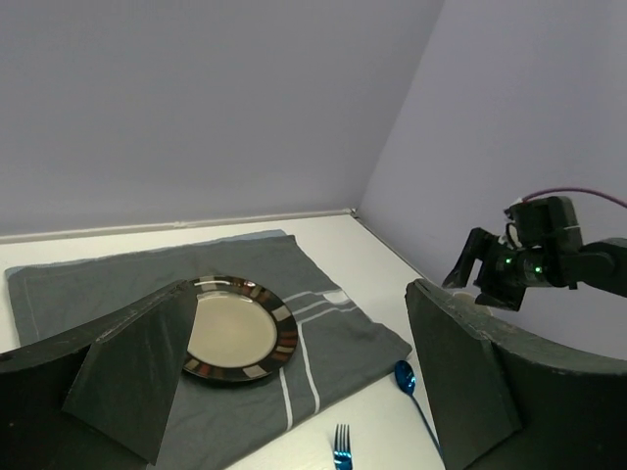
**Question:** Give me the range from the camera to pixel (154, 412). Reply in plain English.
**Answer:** From where the picture was taken, pixel (154, 412) is about 11.0 cm away.

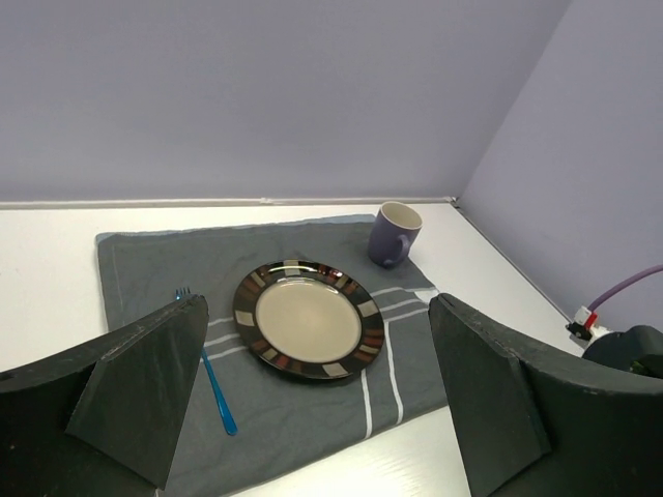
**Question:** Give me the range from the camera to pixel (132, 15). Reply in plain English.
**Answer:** From where the picture was taken, pixel (132, 15) is about 53.1 cm away.

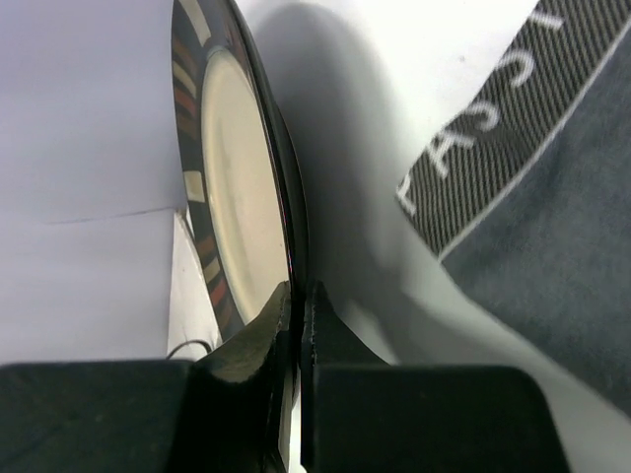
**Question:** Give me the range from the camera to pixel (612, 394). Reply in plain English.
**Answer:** From where the picture was taken, pixel (612, 394) is about 7.5 cm away.

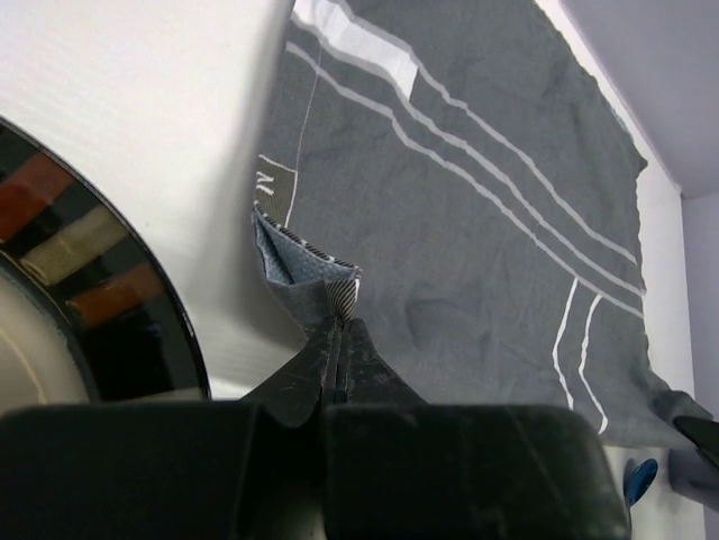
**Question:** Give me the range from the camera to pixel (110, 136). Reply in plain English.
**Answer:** From where the picture was taken, pixel (110, 136) is about 15.7 cm away.

